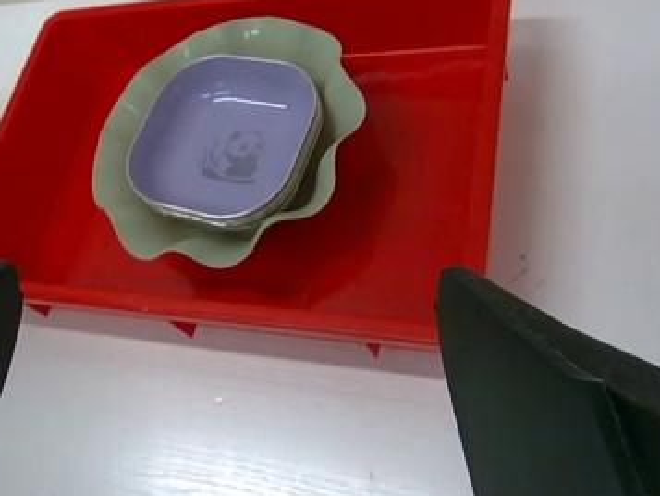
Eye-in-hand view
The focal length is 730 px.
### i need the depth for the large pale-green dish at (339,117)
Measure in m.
About 0.537 m from the camera.

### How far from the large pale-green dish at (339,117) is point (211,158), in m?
About 0.119 m, straight-line.

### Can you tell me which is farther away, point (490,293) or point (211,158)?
Point (211,158) lies farther out.

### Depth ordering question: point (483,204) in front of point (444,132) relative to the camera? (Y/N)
Y

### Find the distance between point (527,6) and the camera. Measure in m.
It's about 0.600 m away.

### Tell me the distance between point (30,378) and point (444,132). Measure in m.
Approximately 0.391 m.

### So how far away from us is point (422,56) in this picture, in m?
Estimated at 0.603 m.

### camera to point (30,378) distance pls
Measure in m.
It's roughly 0.589 m from the lens.

